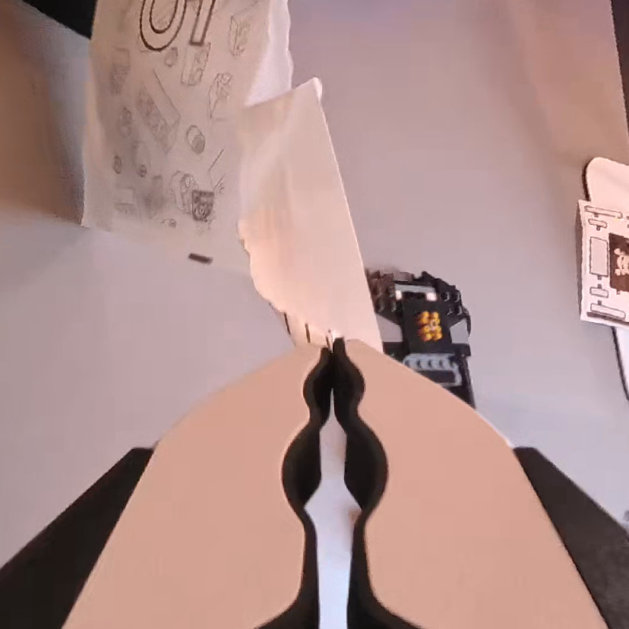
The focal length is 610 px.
which one closer to camera, point (305, 277) or point (359, 471)? -> Going with point (359, 471).
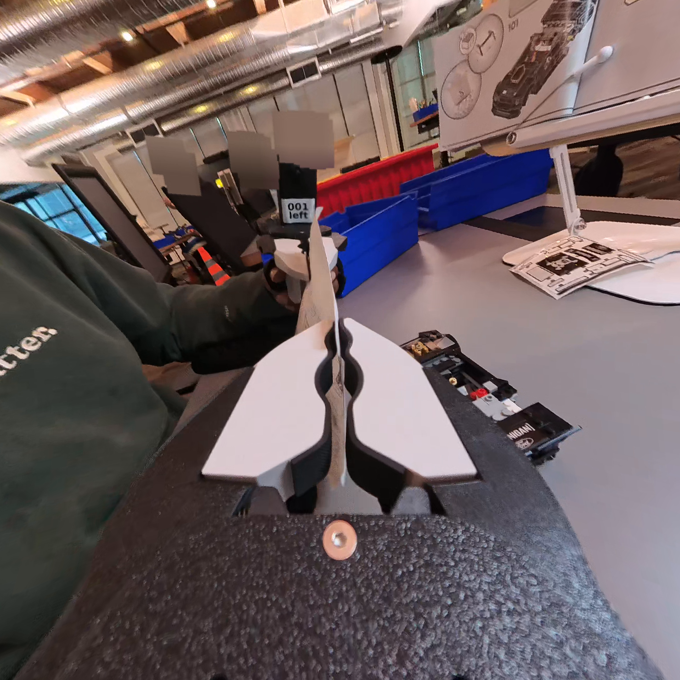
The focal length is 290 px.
which one closer to camera, point (34, 161) or point (231, 342)? -> Going with point (231, 342).
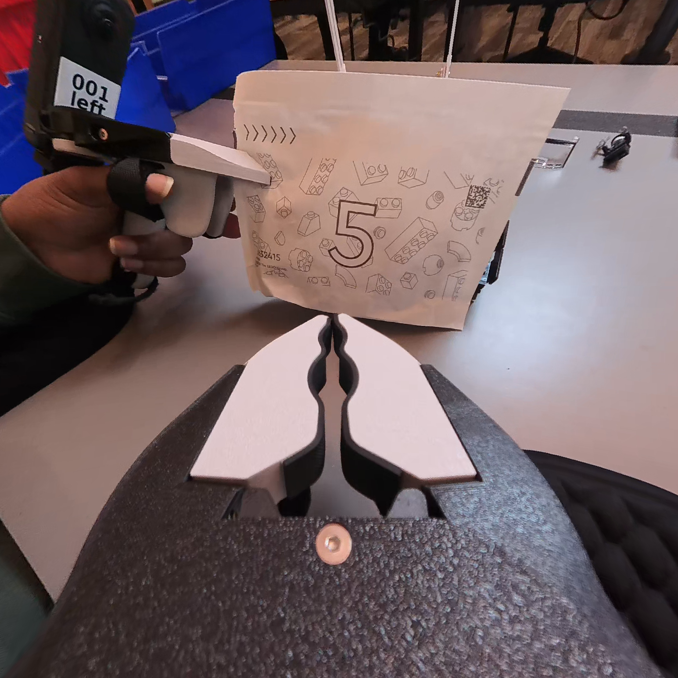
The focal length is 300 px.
which one closer to camera, point (442, 514) or point (124, 674)? -> Going with point (124, 674).
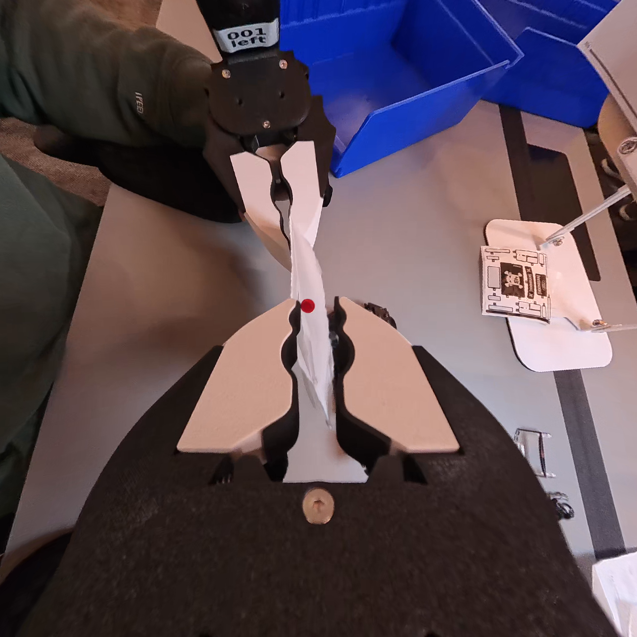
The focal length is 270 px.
which one closer to camera, point (317, 596) or point (37, 161)? -> Going with point (317, 596).
